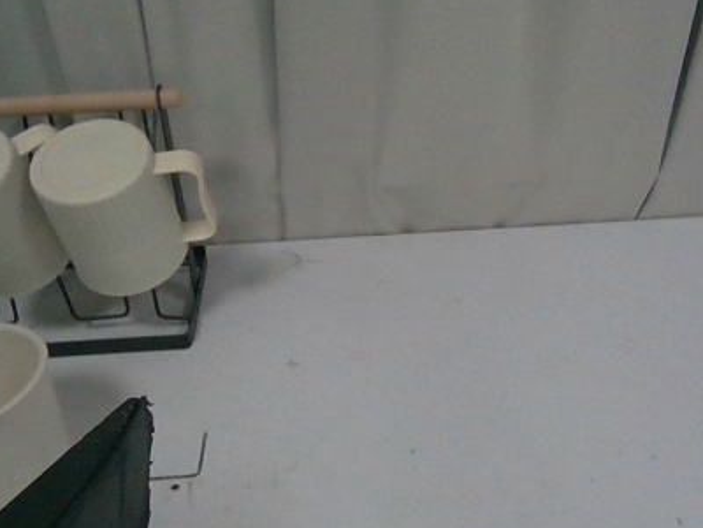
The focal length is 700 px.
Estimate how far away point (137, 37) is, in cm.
52.1
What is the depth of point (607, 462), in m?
0.429
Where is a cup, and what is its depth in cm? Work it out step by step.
Position in the image: (99, 178)
Edges: (89, 121), (169, 274)
Apparent span = sqrt((169 - 89)^2 + (274 - 121)^2) = 173 px
Real span ≈ 11.5 cm
Distance from the camera = focal length * real span / apparent span = 700 * 11.5 / 173 = 46.5 cm
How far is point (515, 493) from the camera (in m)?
0.409
